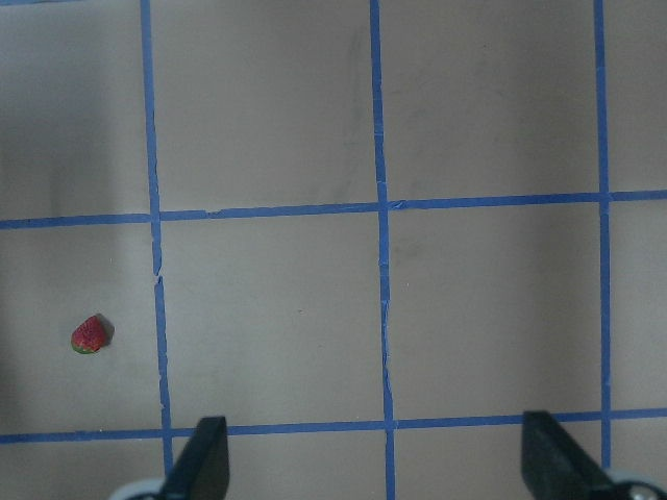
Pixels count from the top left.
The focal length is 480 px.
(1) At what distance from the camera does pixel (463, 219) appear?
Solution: About 51.9 cm.
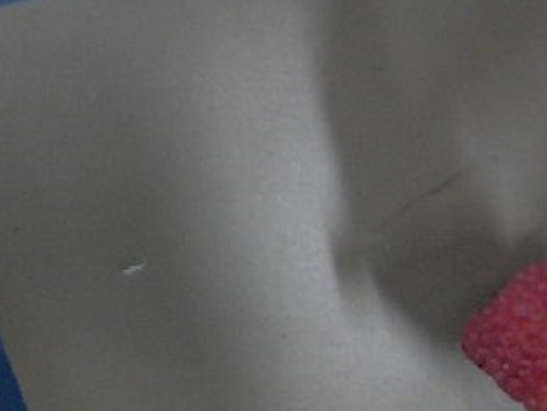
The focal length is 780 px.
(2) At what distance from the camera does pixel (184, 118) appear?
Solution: About 17.6 cm.
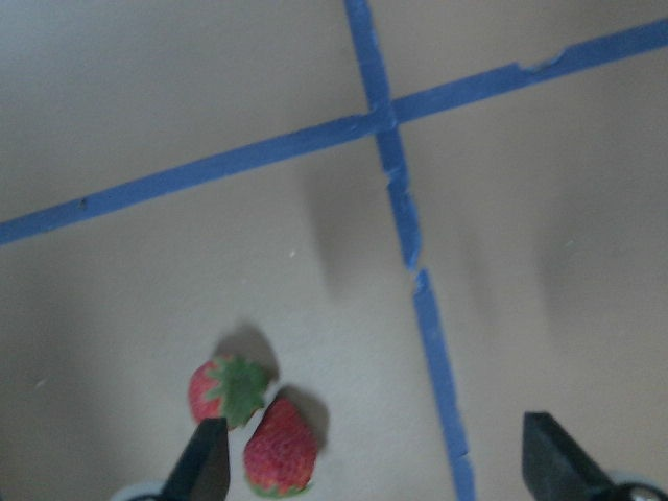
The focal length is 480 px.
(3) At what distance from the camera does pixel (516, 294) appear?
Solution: About 19.9 cm.
